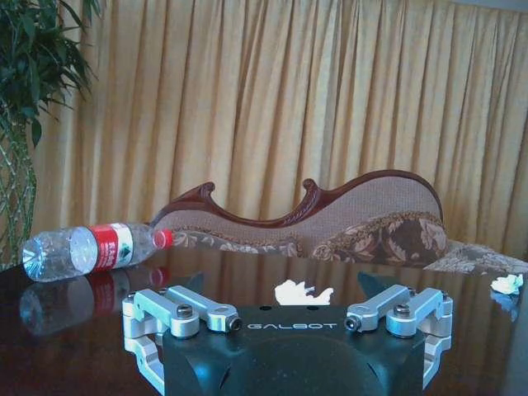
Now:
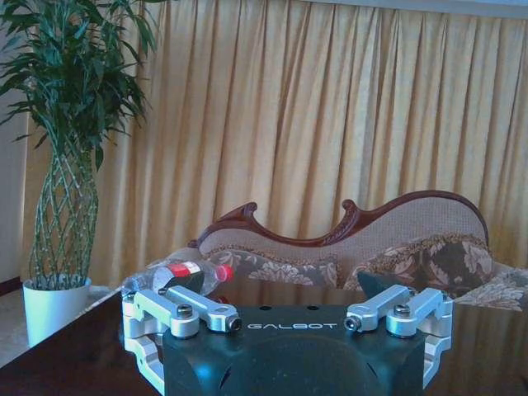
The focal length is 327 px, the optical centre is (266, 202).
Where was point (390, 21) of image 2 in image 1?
[351, 0]
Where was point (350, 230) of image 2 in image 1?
[311, 210]
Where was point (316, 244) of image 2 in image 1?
[277, 225]
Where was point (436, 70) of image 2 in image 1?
[395, 52]
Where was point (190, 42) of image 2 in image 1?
[141, 10]
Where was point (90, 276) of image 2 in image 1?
hidden
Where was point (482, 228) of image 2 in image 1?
[437, 206]
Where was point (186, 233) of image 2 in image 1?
[139, 216]
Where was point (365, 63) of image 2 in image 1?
[326, 41]
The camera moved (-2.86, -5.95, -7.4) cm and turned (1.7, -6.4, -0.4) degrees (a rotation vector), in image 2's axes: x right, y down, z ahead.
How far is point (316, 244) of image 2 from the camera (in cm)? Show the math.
In image 1: (277, 225)
Lens distortion: small
With the camera's turn undone = (277, 225) rotated by (-1.7, 6.4, 0.4) degrees = (314, 235)
Parallax in y = 235 - 244 = -9 px, too small to triangulate
Depth by eye ~ 186.9 cm
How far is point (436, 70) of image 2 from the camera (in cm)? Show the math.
In image 1: (395, 52)
Lens distortion: small
With the camera's turn undone = (395, 52) rotated by (-1.7, 6.4, 0.4) degrees = (438, 57)
Parallax in y = 57 - 70 = -13 px
Pixels from centre = 57 - 202 = -145 px
Depth = (focal length * move down - pixels from centre * move ahead) / parallax = (327 * (-5.95) - (-145) * (-7.4)) / (-13) = (-1945.65 - 1073) / (-13) = -3018.65 / (-13) = 232.2 cm
